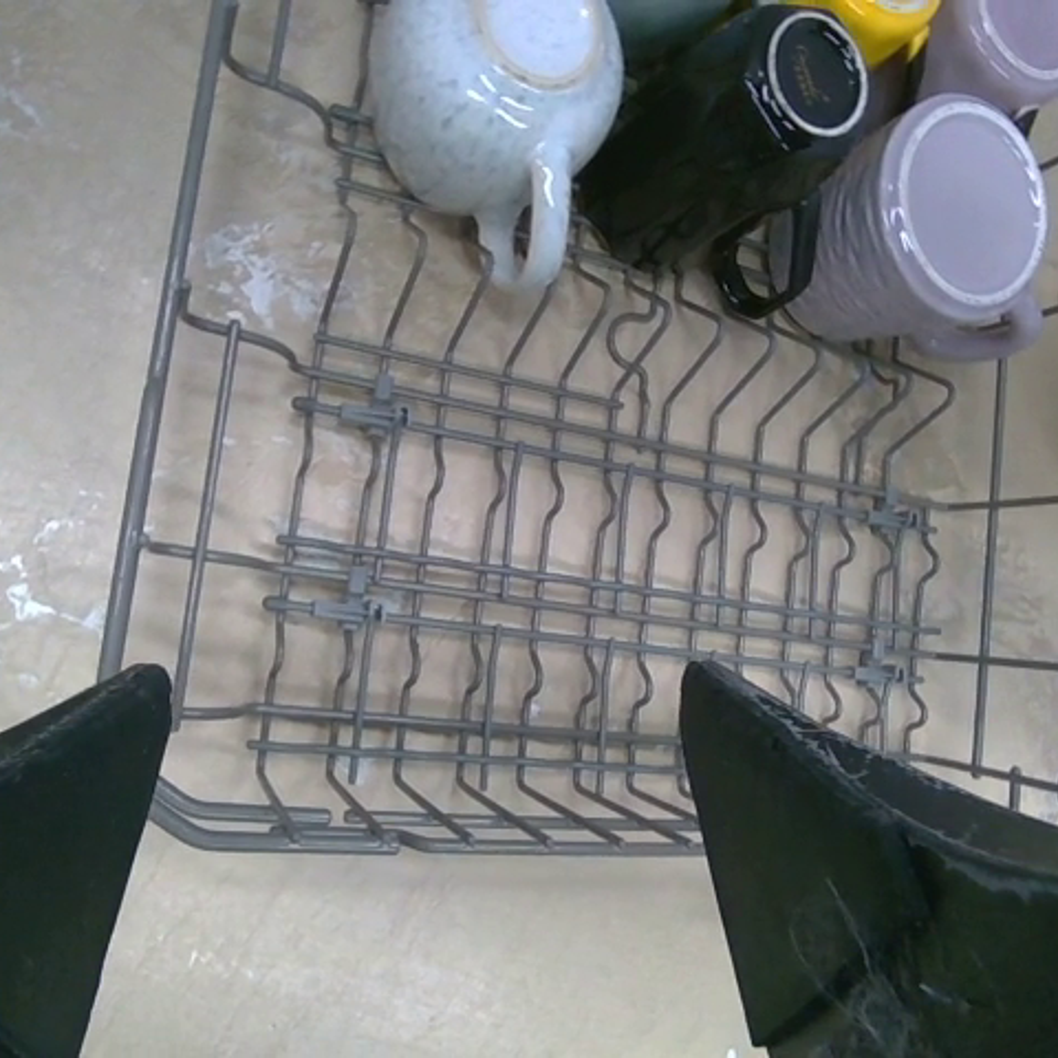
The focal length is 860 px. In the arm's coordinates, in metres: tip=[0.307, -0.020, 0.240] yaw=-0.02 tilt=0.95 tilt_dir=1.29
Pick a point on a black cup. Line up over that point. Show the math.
Black cup: at (732, 133)
Where the gripper would land: (264, 633)
Offset right in the image ≈ 0.157 m
Offset up in the image ≈ 0.191 m
Image right, in the arm's axes = (cos(yaw), sin(yaw)) = (cos(-0.02), sin(-0.02)) = (1.000, -0.020)
Image up, in the arm's axes = (-sin(yaw), cos(yaw)) = (0.020, 1.000)
Move = offset right × image right + offset up × image up = 0.157 × (1.000, -0.020) + 0.191 × (0.020, 1.000) = (0.161, 0.188) m
New position = tip + move = (0.307, -0.020) + (0.161, 0.188) = (0.468, 0.168) m
Distance to move = √(0.161² + 0.188²) = 0.248 m
Already lined up (within 0.02 m)? 0.248 ≥ 0.02, so no
